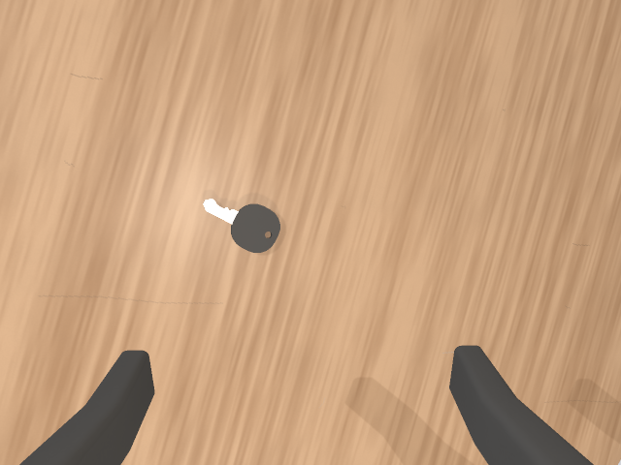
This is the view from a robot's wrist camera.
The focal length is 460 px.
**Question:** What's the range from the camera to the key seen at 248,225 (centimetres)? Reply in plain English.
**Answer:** 25.5 cm or so.

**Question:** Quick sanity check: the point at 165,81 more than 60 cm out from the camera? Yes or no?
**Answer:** no

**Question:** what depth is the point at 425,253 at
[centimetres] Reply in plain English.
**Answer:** Somewhere near 28.9 cm.

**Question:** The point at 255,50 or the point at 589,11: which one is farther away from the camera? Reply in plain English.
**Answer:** The more distant is the point at 589,11.

